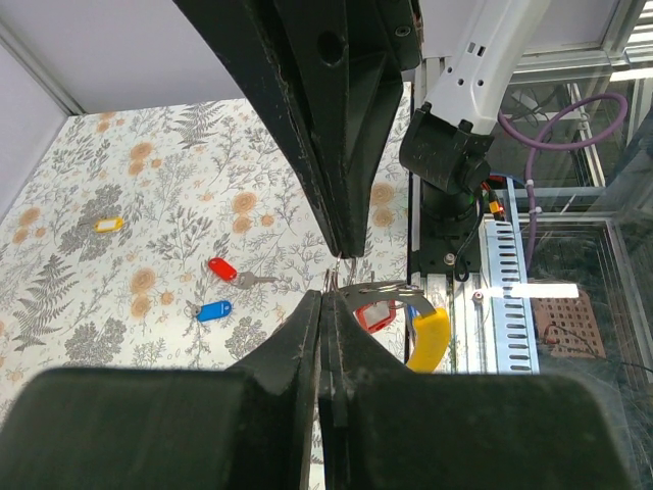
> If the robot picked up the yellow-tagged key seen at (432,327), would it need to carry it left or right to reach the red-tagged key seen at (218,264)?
left
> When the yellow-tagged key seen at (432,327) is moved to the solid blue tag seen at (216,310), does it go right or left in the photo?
left
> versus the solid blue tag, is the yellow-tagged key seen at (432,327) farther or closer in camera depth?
closer
